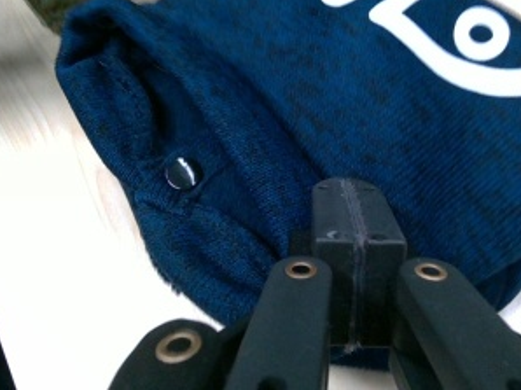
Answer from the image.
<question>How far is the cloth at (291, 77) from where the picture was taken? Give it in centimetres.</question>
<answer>approximately 16 centimetres</answer>
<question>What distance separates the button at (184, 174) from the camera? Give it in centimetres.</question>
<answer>approximately 15 centimetres</answer>
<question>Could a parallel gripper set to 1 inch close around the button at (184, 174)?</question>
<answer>yes</answer>
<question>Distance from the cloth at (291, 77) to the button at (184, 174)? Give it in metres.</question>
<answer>approximately 0.06 metres</answer>
